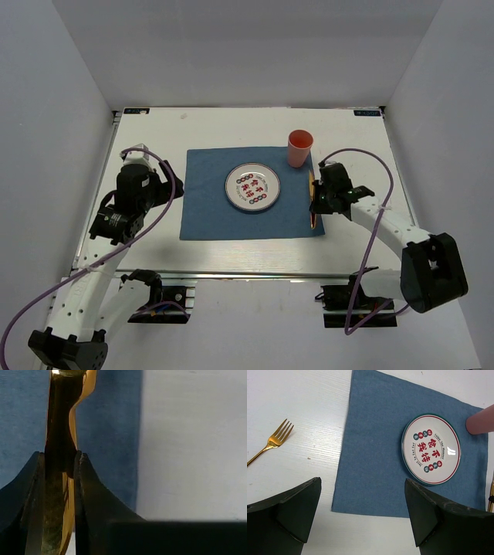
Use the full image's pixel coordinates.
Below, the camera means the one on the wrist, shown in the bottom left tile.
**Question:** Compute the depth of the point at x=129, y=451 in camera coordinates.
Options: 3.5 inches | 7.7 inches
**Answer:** 7.7 inches

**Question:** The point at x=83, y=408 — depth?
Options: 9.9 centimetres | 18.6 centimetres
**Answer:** 18.6 centimetres

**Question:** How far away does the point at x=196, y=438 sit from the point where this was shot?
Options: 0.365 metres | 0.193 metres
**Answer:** 0.193 metres

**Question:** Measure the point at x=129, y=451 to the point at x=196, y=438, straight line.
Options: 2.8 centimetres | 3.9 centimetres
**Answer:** 3.9 centimetres

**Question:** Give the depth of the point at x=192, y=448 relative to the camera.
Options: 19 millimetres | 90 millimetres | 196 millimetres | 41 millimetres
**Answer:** 196 millimetres

